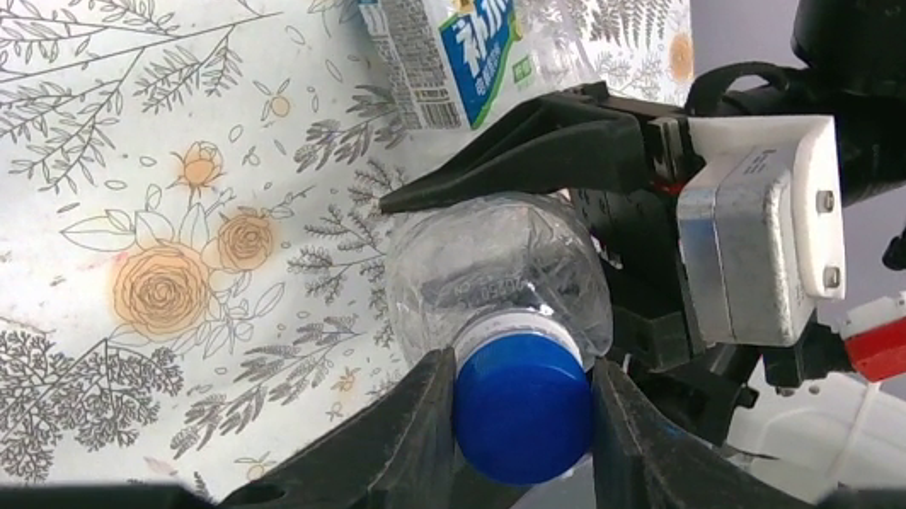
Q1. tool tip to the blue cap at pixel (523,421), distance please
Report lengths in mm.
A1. About 15 mm straight-line.

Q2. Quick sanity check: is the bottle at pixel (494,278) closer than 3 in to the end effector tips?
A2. yes

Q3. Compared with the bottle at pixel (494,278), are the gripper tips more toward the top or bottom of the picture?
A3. The gripper tips are nearer the bottom of the picture than the bottle at pixel (494,278).

